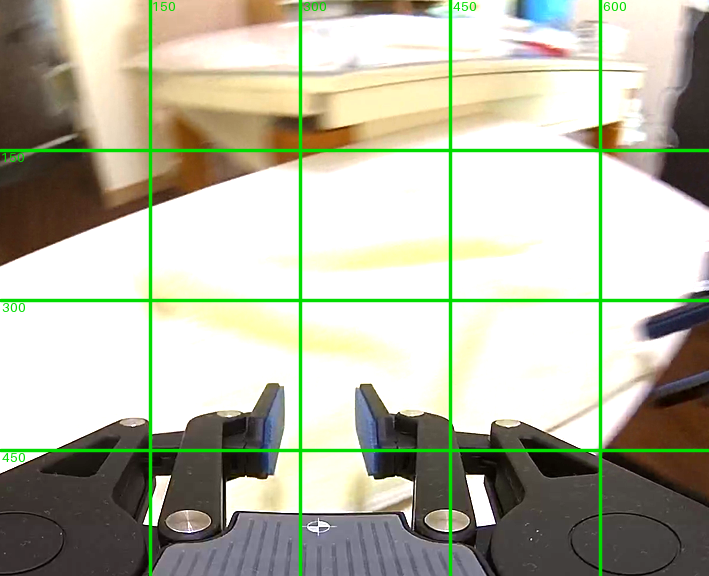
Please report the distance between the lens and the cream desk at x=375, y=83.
approx. 45.7 cm
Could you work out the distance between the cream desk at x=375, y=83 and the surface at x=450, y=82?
approx. 13.3 cm
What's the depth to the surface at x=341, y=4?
approx. 173.9 cm
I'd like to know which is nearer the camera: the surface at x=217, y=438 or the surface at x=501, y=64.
the surface at x=217, y=438
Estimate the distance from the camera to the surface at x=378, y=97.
approx. 47.8 cm
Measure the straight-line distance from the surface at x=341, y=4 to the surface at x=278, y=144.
approx. 167.7 cm
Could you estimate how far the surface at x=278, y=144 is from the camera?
approx. 51.0 cm
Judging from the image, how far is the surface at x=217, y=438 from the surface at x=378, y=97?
approx. 46.6 cm
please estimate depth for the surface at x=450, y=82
approx. 52.8 cm
